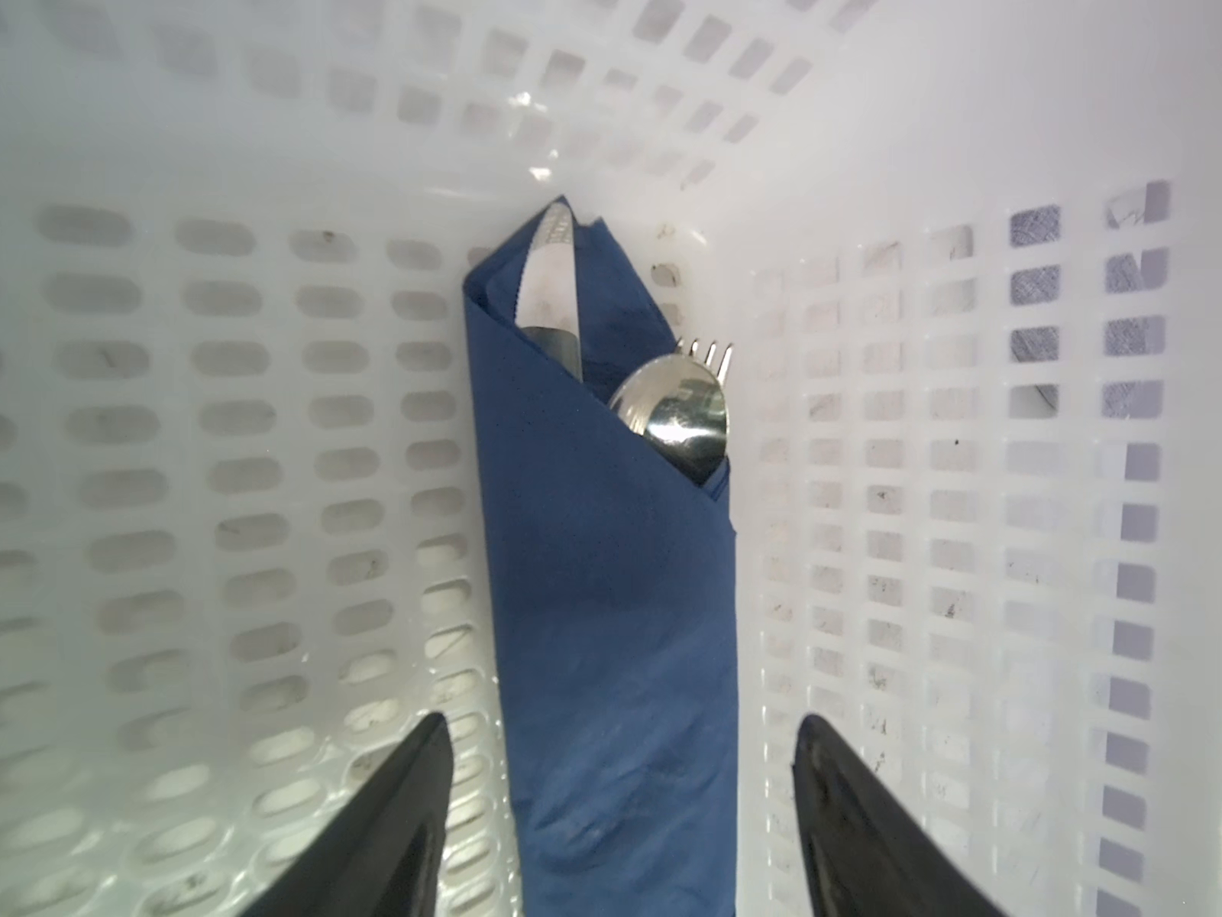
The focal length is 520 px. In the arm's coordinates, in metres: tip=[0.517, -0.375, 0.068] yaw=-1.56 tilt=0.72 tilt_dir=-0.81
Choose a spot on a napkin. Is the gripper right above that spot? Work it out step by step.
Napkin: at (606, 594)
Where the gripper would land: (544, 678)
Offset right in the picture ~ 0.007 m
Offset up in the picture ~ 0.022 m
Picture right, in the arm's axes = (cos(yaw), sin(yaw)) = (cos(-1.56), sin(-1.56)) = (0.011, -1.000)
Picture up, in the arm's axes = (-sin(yaw), cos(yaw)) = (1.000, 0.011)
Move = offset right * picture right + offset up * picture up = 0.007 * (0.011, -1.000) + 0.022 * (1.000, 0.011) = (0.022, -0.007) m
Target = tip + move = (0.517, -0.375) + (0.022, -0.007) = (0.539, -0.382) m
Distance to move = sqrt(0.022**2 + (-0.007)**2) = 0.023 m
Lined up (within 0.02 m)? 0.023 >= 0.02, so no
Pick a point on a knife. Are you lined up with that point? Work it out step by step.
Knife: at (549, 277)
Where the gripper would land: (544, 678)
Offset right in the picture ~ -0.002 m
Offset up in the picture ~ 0.087 m
Picture right, in the arm's axes = (cos(yaw), sin(yaw)) = (cos(-1.56), sin(-1.56)) = (0.011, -1.000)
Picture up, in the arm's axes = (-sin(yaw), cos(yaw)) = (1.000, 0.011)
Move = offset right * picture right + offset up * picture up = -0.002 * (0.011, -1.000) + 0.087 * (1.000, 0.011) = (0.087, 0.003) m
Target = tip + move = (0.517, -0.375) + (0.087, 0.003) = (0.604, -0.372) m
Distance to move = sqrt(0.087**2 + 0.003**2) = 0.087 m
Lined up (within 0.02 m)? 0.087 >= 0.02, so no
